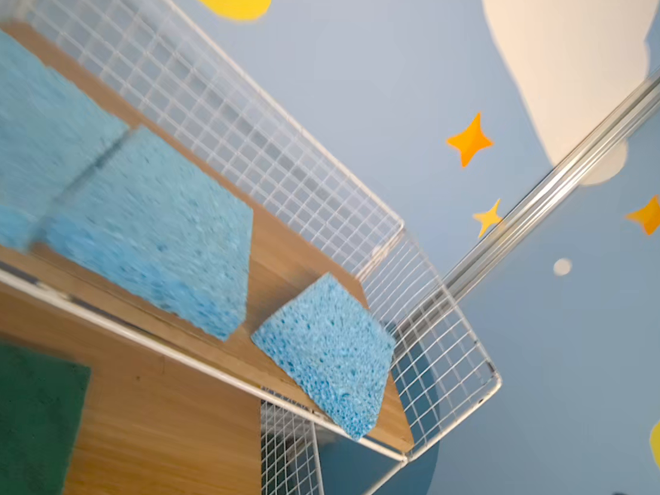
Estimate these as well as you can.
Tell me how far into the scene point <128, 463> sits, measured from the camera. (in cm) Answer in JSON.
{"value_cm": 30}
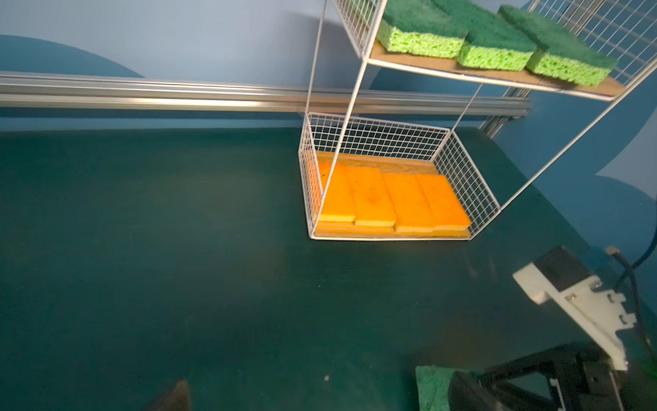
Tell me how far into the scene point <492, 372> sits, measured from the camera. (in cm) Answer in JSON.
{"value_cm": 26}
